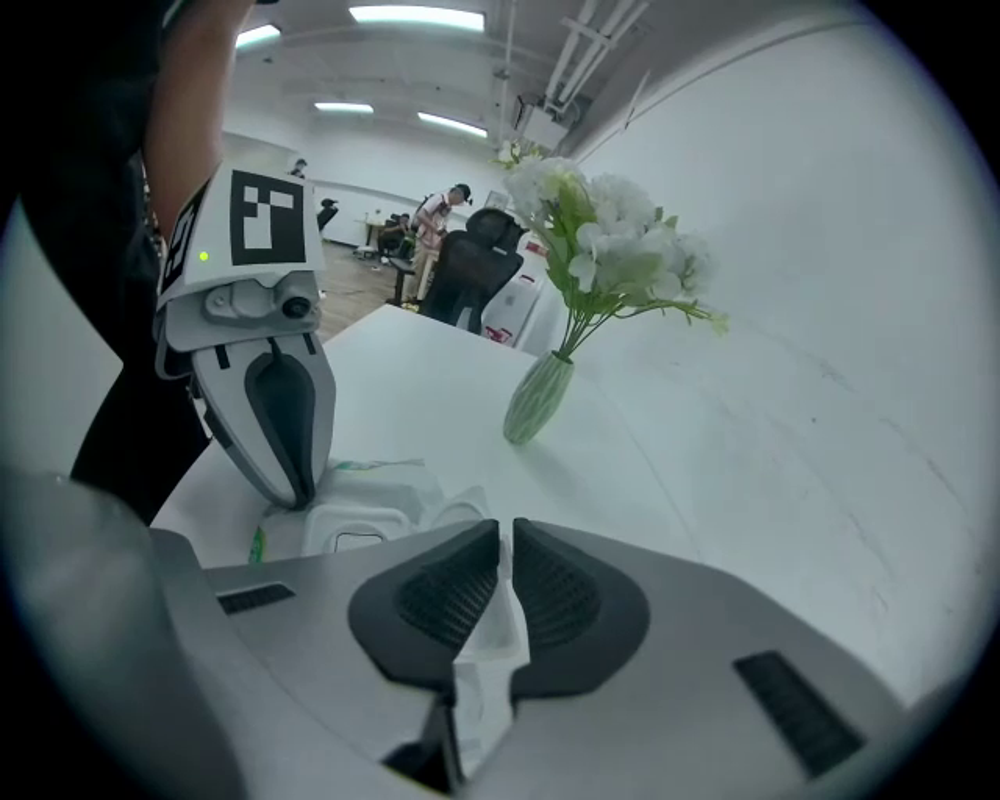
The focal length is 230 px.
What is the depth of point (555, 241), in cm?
17.9
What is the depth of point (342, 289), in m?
2.72
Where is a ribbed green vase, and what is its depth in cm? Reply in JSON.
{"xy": [539, 392], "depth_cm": 27.2}
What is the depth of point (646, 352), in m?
0.54
